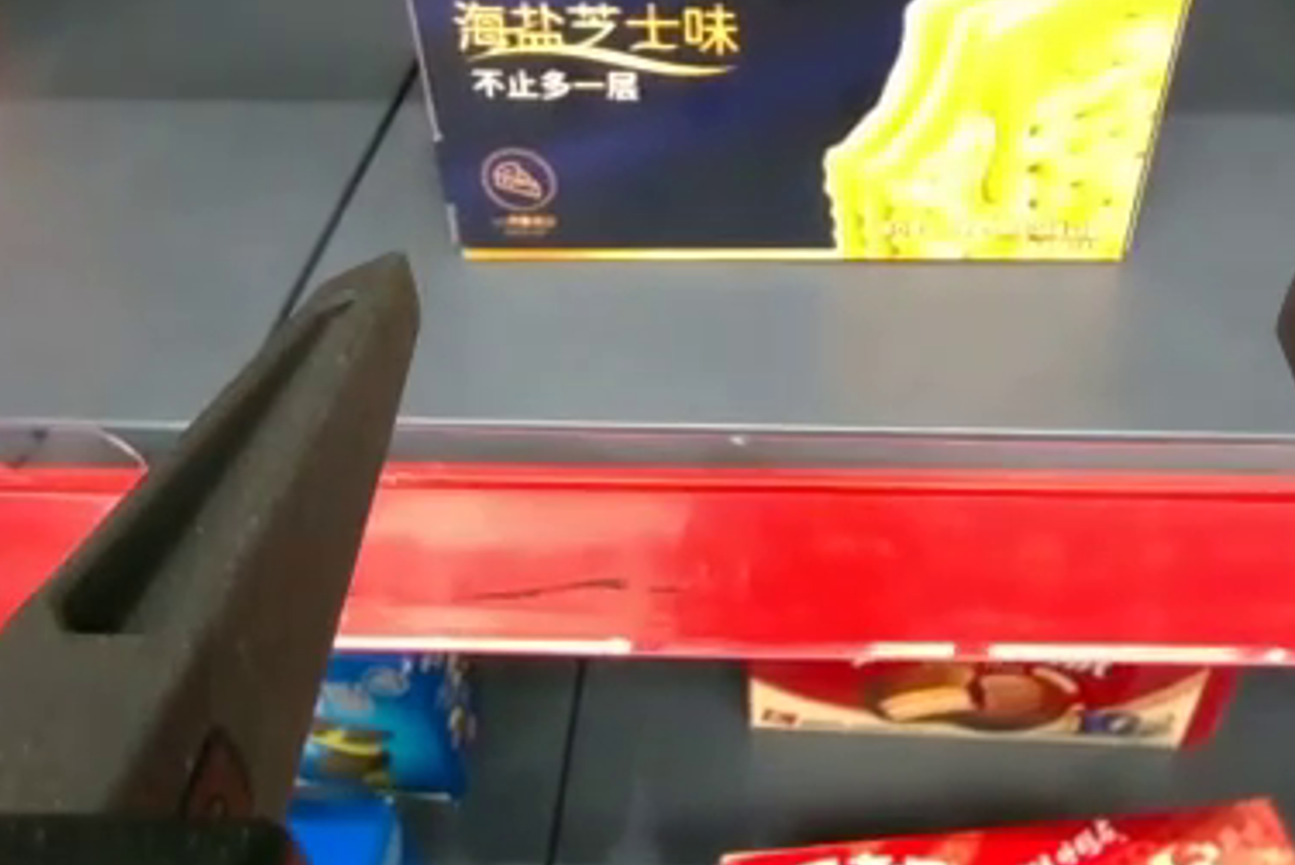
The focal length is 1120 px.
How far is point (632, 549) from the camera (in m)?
0.23
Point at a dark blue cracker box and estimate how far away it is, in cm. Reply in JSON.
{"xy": [800, 22], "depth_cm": 23.9}
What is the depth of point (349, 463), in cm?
10.3
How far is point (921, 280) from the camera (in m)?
0.27
